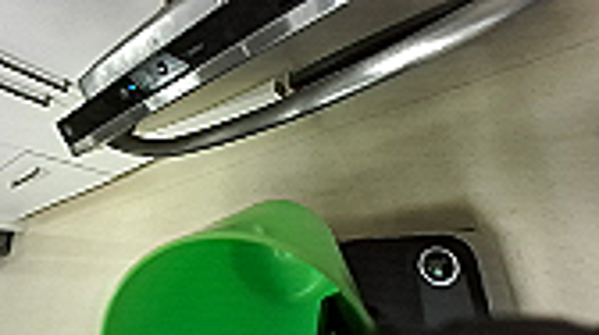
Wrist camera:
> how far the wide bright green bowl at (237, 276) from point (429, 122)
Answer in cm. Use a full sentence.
Measured in 3D, the distance from the wide bright green bowl at (237, 276) to point (429, 122) is 79.3 cm.
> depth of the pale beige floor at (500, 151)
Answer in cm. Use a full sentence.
The distance between the lens and the pale beige floor at (500, 151) is 74.6 cm.
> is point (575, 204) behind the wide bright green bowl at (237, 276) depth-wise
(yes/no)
yes
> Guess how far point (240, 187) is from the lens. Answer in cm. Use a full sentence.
From the viewpoint of this photo, point (240, 187) is 115.2 cm away.
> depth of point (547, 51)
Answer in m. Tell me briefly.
Point (547, 51) lies at roughly 0.756 m from the camera.
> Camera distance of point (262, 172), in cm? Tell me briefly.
From the lens, point (262, 172) is about 111.6 cm away.
